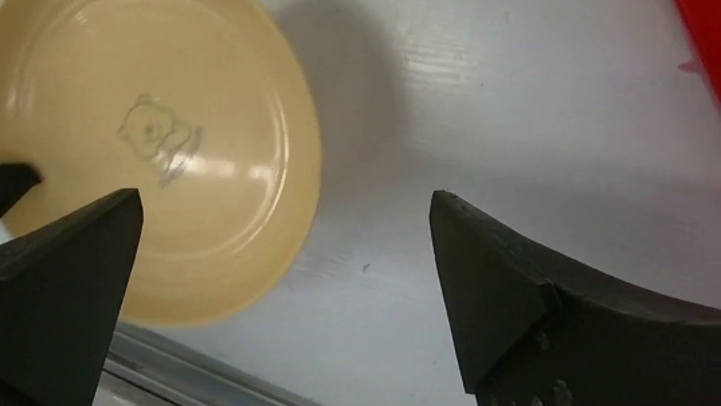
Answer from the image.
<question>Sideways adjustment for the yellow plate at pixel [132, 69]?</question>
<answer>87 millimetres to the left, roughly.</answer>
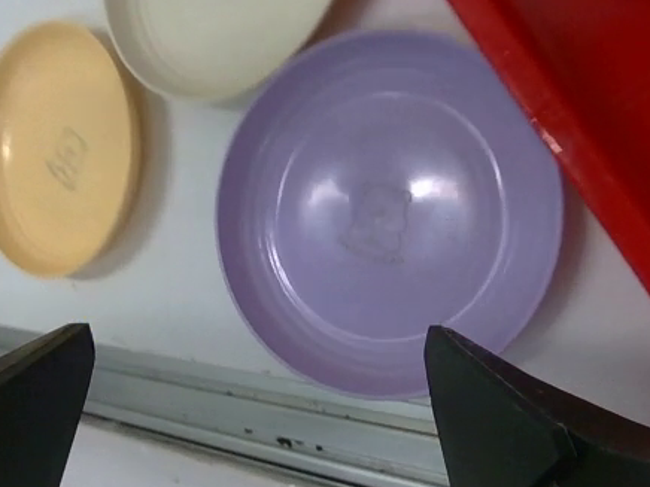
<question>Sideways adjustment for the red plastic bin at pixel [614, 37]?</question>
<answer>160 millimetres to the right, roughly.</answer>
